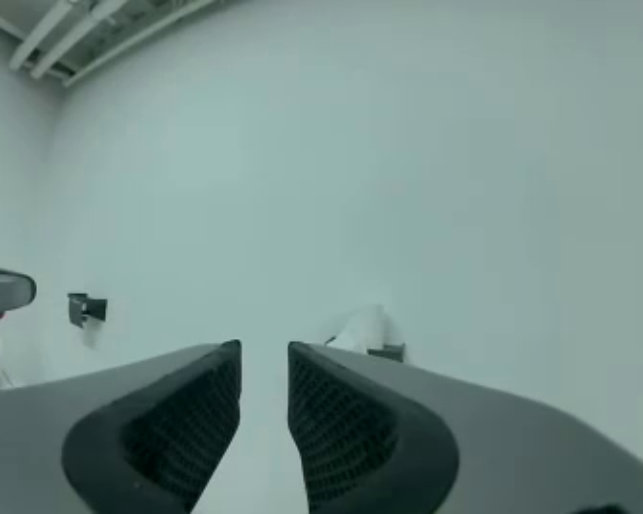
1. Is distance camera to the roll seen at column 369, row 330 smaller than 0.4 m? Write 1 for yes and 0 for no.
0
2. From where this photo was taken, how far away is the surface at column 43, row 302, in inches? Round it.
47 in
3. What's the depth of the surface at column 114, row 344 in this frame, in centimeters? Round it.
97 cm
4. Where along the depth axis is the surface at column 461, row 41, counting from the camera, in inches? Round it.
27 in
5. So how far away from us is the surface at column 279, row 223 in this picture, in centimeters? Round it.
81 cm
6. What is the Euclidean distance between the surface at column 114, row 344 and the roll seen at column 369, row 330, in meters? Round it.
0.98 m
